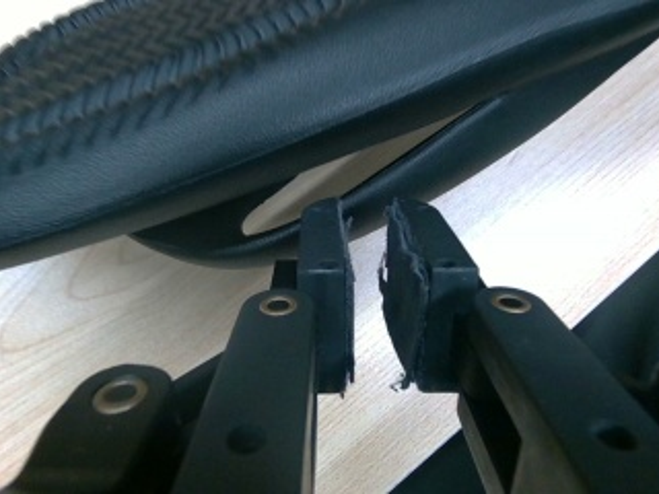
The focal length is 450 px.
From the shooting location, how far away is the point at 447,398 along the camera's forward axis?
171mm

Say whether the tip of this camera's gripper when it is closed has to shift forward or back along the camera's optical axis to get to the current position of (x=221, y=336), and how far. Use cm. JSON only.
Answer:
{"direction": "forward", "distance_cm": 5.8}

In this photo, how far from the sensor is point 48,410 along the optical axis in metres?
0.16

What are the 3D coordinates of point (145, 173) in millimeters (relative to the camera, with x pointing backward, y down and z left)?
(-88, -14, 36)

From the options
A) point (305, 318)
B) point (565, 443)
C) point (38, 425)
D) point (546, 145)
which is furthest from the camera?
point (546, 145)

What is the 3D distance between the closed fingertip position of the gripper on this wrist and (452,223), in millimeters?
80

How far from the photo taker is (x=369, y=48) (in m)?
0.09

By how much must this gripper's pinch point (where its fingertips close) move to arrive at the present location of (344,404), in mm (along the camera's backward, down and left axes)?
(-60, 64, 0)

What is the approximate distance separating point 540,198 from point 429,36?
0.11 m

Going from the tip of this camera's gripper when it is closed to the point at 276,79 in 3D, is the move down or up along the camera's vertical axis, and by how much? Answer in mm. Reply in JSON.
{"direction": "up", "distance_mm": 28}

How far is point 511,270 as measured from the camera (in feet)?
0.58

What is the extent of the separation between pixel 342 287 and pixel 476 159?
0.155ft

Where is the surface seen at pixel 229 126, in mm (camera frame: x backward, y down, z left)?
(-86, -23, 19)

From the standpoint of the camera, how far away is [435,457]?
0.17m

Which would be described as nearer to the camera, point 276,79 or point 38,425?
point 276,79

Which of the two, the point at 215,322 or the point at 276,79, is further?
the point at 215,322

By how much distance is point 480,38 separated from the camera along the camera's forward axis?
0.09m

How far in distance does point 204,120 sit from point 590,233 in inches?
6.34

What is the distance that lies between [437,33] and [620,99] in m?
0.14

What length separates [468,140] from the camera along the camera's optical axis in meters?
0.11

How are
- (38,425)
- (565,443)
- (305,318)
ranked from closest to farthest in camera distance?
(565,443) → (305,318) → (38,425)

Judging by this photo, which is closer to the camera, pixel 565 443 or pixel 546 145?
pixel 565 443

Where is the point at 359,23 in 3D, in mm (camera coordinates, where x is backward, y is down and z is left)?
(-89, -45, -6)

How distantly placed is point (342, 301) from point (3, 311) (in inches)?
5.57

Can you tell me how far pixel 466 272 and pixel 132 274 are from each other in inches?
5.04

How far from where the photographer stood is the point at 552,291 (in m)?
0.18

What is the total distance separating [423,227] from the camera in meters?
0.09
